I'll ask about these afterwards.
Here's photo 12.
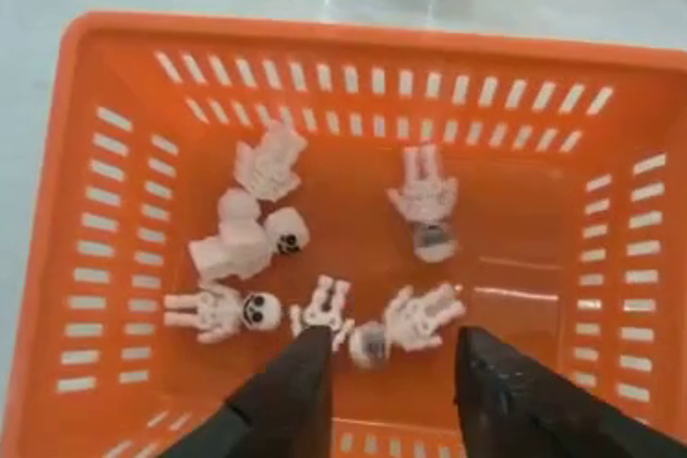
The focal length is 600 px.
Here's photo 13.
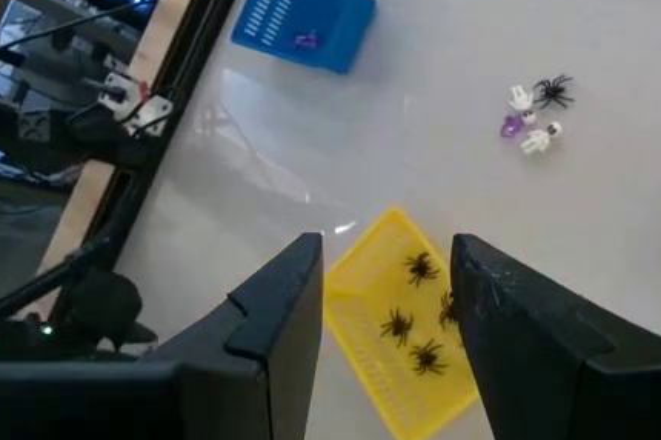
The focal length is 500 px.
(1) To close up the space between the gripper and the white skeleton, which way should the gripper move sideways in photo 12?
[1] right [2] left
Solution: 2
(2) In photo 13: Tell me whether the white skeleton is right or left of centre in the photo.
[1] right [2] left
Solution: 1
